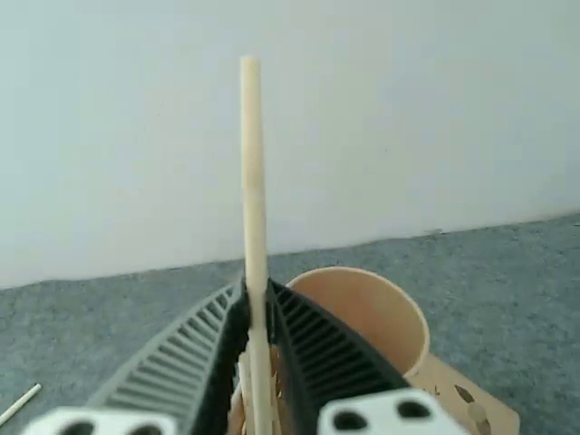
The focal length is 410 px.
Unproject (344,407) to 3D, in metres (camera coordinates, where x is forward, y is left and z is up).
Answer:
(0.073, -0.010, -0.033)

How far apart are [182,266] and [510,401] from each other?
1.206 feet

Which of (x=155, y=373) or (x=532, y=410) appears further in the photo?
(x=532, y=410)

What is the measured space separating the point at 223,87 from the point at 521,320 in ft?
1.318

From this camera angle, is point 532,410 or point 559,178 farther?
point 559,178

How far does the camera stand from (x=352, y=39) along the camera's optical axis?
42.2 cm

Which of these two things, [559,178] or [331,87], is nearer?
[331,87]

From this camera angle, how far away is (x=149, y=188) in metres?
0.451

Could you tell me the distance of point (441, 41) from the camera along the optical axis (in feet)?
1.474

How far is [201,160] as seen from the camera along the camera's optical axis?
452 millimetres

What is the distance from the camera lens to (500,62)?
1.586ft

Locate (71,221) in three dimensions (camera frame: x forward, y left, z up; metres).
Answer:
(0.445, 0.235, -0.003)

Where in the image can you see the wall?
(408, 119)

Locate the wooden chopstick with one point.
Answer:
(251, 181)

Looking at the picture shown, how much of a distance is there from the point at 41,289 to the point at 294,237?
0.295 metres

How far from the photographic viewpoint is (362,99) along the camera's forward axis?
1.506 ft

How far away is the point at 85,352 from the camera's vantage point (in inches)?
15.07

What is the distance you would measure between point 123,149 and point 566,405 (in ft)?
1.574

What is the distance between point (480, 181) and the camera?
0.574 m
